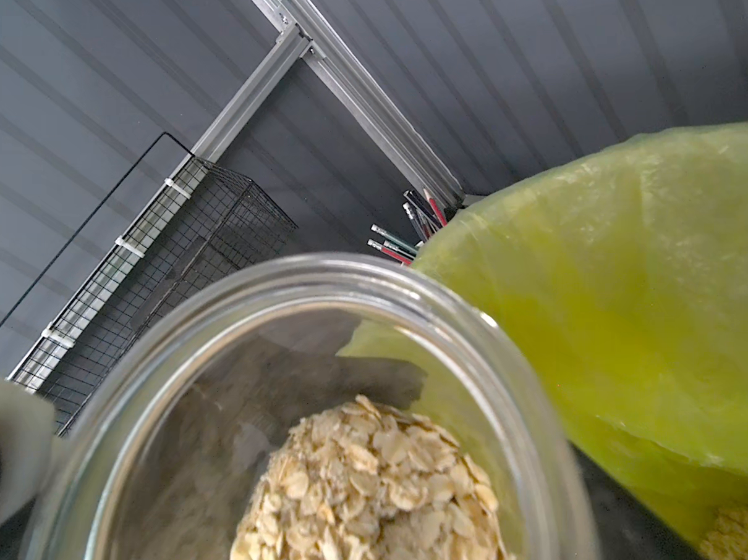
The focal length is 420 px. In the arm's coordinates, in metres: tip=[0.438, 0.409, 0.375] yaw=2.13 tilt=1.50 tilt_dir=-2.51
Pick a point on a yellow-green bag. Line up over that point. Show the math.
Yellow-green bag: pixel (727, 307)
Going straight down, the gripper lands at: (377, 483)
Gap right in the image ≈ 0.102 m
Gap up in the image ≈ 0.076 m
Image right, in the arm's axes = (cos(yaw), sin(yaw)) = (cos(2.13), sin(2.13)) = (-0.531, 0.848)
Image up, in the arm's axes = (-sin(yaw), cos(yaw)) = (-0.848, -0.531)
Move = gap right * image right + gap up * image up = 0.102 * (-0.531, 0.848) + 0.076 * (-0.848, -0.531) = (-0.119, 0.046) m
Goal = tip + move = (0.438, 0.409) + (-0.119, 0.046) = (0.319, 0.455) m
Distance to move = sqrt((-0.119)^2 + 0.046^2) = 0.128 m
Lined up to begin with (within 0.02 m)? 0.128 >= 0.02, so no
